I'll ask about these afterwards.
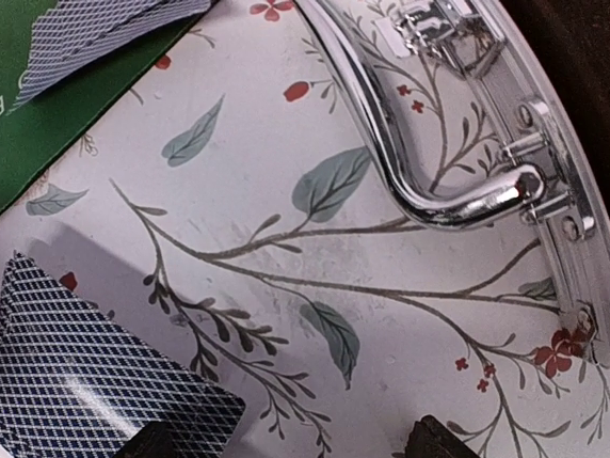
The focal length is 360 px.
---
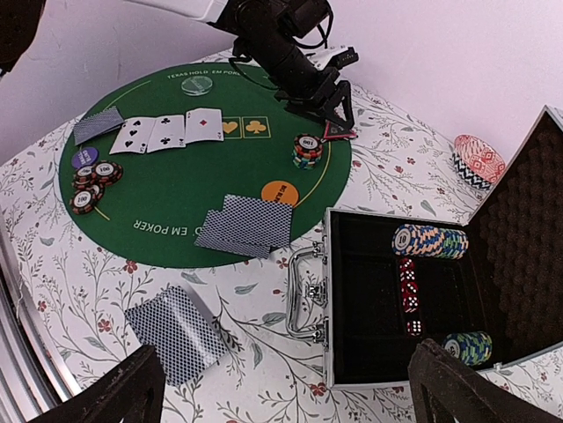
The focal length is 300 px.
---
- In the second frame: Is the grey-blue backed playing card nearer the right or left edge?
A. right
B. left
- B.
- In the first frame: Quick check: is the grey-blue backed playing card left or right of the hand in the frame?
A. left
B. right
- A.
